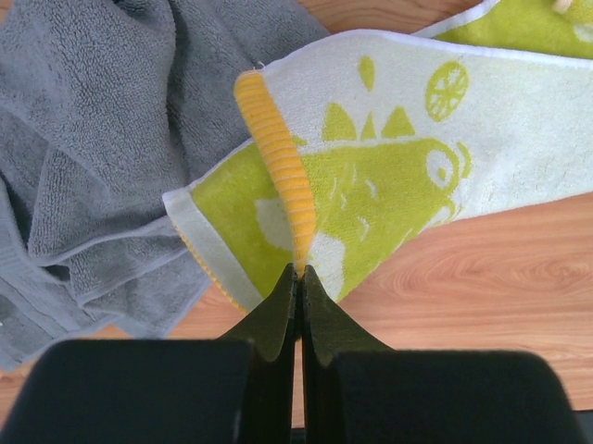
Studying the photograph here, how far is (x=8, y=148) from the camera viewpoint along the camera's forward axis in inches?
8.88

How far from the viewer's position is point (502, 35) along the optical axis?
0.717 feet

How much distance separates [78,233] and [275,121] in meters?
0.15

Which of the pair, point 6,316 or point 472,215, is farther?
point 6,316

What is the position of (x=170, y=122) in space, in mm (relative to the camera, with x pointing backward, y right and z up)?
(-206, -75, 59)

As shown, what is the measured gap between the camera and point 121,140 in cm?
18.1

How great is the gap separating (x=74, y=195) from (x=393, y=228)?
0.617 ft

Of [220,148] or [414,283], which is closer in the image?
[220,148]

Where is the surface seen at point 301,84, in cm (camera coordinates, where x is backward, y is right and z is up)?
(-15.9, -0.1, 6.2)

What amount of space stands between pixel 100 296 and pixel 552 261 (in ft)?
1.13

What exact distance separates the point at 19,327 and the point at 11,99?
20.7cm

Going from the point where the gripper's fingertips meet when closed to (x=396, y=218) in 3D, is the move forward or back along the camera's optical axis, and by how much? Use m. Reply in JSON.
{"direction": "forward", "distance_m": 0.044}

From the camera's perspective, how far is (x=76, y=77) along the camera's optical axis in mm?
162

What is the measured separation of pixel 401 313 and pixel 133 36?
272 millimetres

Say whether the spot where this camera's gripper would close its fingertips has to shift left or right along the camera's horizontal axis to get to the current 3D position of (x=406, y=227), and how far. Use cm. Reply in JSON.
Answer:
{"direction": "right", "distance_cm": 5.8}

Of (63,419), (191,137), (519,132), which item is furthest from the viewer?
(519,132)

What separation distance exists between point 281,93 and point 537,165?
0.19 metres

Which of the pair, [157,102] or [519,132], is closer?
[157,102]

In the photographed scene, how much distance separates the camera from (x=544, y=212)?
0.902ft

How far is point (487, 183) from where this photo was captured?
0.791 ft

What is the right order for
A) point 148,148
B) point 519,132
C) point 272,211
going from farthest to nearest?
point 519,132
point 148,148
point 272,211

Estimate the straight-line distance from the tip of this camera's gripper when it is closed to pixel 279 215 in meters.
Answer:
0.03

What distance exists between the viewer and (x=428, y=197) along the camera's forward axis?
0.21 m

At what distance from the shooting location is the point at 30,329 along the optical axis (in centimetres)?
30.4

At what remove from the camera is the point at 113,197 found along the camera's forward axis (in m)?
0.20

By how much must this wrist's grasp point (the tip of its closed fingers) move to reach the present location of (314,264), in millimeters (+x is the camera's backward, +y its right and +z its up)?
(-5, 6, 4)

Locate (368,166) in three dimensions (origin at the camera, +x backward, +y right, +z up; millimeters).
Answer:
(-187, 34, 30)
